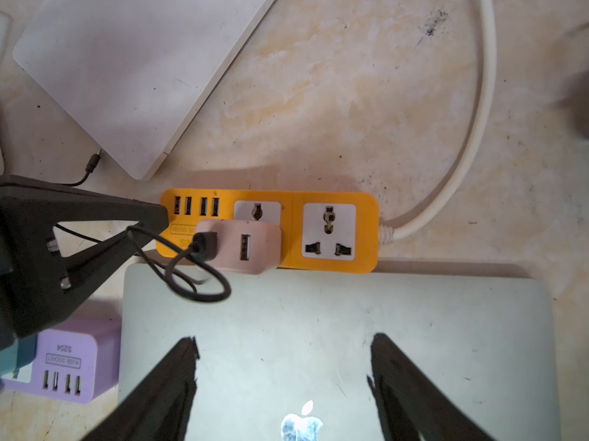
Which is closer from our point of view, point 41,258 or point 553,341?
point 41,258

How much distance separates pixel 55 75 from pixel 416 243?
362 mm

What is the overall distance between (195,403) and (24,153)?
0.294 meters

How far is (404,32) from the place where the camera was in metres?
0.197

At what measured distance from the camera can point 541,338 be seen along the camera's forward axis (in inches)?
6.25

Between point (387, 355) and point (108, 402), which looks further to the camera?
point (108, 402)

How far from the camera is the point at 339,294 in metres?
0.175

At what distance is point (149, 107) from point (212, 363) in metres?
0.207

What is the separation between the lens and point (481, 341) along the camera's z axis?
162 mm

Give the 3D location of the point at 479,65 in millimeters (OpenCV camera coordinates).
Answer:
(134, -106, 188)

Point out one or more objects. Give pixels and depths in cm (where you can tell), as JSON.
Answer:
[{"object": "orange power strip", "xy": [366, 229], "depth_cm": 16.0}, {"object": "silver laptop", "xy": [345, 305], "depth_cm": 17.4}, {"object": "pale pink laptop charger", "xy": [242, 246], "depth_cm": 12.5}, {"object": "black cable", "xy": [192, 282]}]

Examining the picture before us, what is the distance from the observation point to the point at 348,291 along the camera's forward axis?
175 mm

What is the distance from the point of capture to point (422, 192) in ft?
0.613

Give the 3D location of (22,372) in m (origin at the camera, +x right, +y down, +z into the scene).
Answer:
(-0.223, 0.116, 0.190)

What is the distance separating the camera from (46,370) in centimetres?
18.7

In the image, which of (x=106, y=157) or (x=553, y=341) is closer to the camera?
(x=553, y=341)

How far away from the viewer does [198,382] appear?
0.609ft

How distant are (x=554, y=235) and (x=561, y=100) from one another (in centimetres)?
8.7
